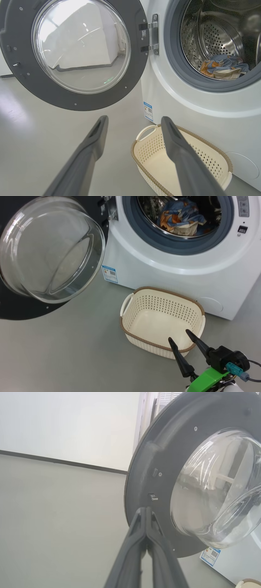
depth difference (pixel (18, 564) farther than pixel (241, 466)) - 37.9 cm.
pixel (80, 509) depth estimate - 102.6 cm.
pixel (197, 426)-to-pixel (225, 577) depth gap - 39.4 cm.
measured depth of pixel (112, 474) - 161.8 cm.
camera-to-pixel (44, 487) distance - 124.5 cm.
